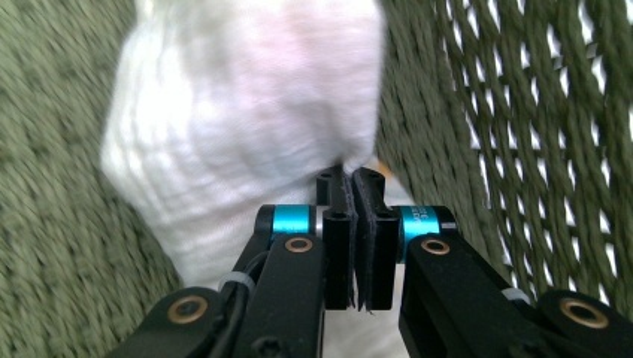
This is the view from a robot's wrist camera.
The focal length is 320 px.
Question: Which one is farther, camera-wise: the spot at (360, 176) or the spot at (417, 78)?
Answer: The spot at (417, 78)

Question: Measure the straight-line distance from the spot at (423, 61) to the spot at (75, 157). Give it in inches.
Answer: 5.4 inches

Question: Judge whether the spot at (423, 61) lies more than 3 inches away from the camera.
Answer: Yes

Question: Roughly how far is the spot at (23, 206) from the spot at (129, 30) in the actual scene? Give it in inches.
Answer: 2.8 inches

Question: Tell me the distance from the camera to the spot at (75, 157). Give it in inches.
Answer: 4.4 inches

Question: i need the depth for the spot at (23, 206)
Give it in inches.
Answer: 4.3 inches

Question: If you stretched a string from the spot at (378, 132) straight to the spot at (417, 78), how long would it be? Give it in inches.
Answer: 1.1 inches

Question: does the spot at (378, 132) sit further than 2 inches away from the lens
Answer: Yes

